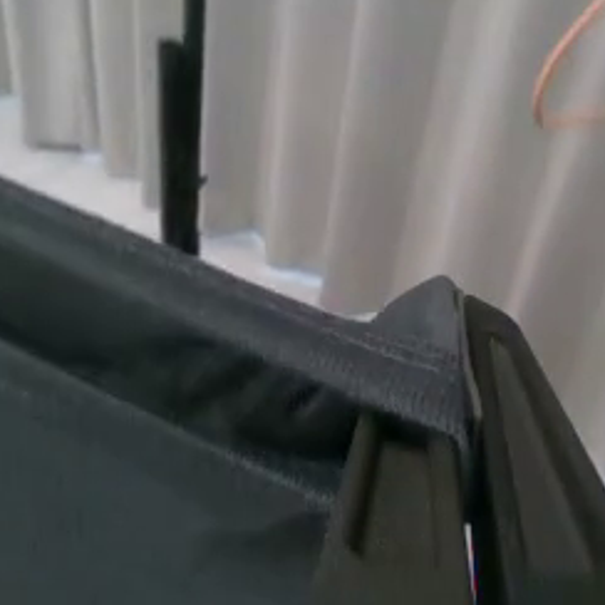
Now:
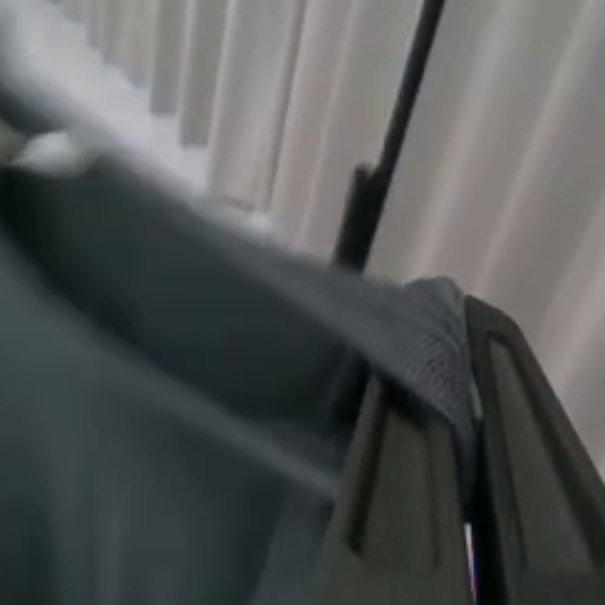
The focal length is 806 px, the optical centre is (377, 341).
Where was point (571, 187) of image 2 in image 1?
[409, 46]
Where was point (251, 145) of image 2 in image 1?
[60, 77]
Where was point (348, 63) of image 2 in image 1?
out of view
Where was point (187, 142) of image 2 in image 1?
out of view
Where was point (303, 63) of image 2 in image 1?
out of view
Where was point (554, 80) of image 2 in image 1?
out of view
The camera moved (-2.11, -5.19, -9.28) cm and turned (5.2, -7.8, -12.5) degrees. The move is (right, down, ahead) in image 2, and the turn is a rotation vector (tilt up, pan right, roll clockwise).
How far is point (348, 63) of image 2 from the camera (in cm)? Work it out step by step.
In image 1: out of view, so can't triangulate
Depth by eye ~ 175.9 cm
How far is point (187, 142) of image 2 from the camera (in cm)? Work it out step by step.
In image 1: out of view, so can't triangulate
Depth by eye ~ 241.4 cm
